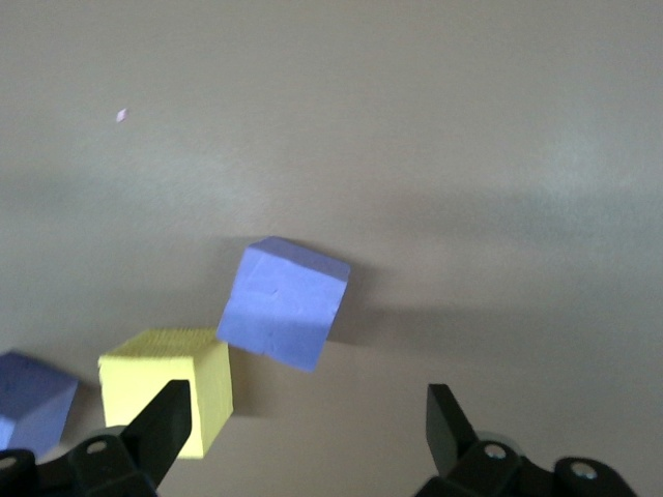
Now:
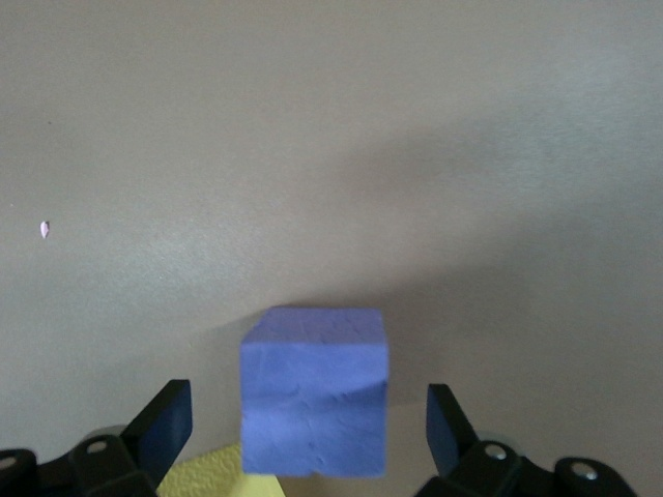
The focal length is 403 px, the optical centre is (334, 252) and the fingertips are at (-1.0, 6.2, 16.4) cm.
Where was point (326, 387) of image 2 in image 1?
[295, 298]
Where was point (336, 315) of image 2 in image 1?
[318, 257]
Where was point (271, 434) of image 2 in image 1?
[245, 317]
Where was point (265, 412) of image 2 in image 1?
[247, 300]
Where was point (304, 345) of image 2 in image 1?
[291, 263]
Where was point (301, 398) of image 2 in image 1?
[276, 299]
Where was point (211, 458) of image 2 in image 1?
[188, 330]
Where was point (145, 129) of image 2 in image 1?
[225, 67]
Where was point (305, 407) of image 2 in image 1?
[275, 306]
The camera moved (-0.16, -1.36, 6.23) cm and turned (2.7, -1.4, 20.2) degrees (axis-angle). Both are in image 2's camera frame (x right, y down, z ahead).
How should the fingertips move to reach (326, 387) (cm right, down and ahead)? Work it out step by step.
Match in image 1: (295, 298)
Lens distortion: small
With the camera's turn undone = (295, 298) rotated by (-2.7, 1.4, -20.2) degrees = (326, 326)
Shift in y = 326 - 387 = -61 px
Pixels from centre = 326 - 252 = 74 px
Depth = (focal length * move down - pixels from centre * move ahead) / shift = (403 * (-1.36) - 74 * 6.23) / (-61) = (-548.08 - 461.02) / (-61) = -1009.1 / (-61) = 16.5 cm
Right of the camera = (x - centre x) * depth / focal length = (326 - 334) * 16.5 / 403 = -0.3 cm
Down from the camera = (y - centre y) * depth / focal length = (387 - 252) * 16.5 / 403 = 5.5 cm
Offset = (right, down, depth) - fingertips = (-0.3, 5.5, 16.5) - (-1.0, 6.2, 16.4) = (0.7, -0.7, 0.1) cm
Between the fingers? yes
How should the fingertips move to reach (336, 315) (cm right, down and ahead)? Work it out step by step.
Match in image 1: (318, 257)
Lens distortion: small
With the camera's turn undone = (318, 257) rotated by (-2.7, 1.4, -20.2) degrees = (334, 279)
Shift in y = 279 - 315 = -36 px
Pixels from centre = 279 - 252 = 27 px
Depth = (focal length * move down - pixels from centre * move ahead) / shift = (403 * (-1.36) - 27 * 6.23) / (-36) = (-548.08 - 168.21) / (-36) = -716.29 / (-36) = 19.9 cm
Right of the camera = (x - centre x) * depth / focal length = (336 - 334) * 19.9 / 403 = 0.1 cm
Down from the camera = (y - centre y) * depth / focal length = (315 - 252) * 19.9 / 403 = 3.1 cm
Offset = (right, down, depth) - fingertips = (0.1, 3.1, 19.9) - (-1.0, 6.2, 16.4) = (1.1, -3.1, 3.5) cm
Between the fingers? no
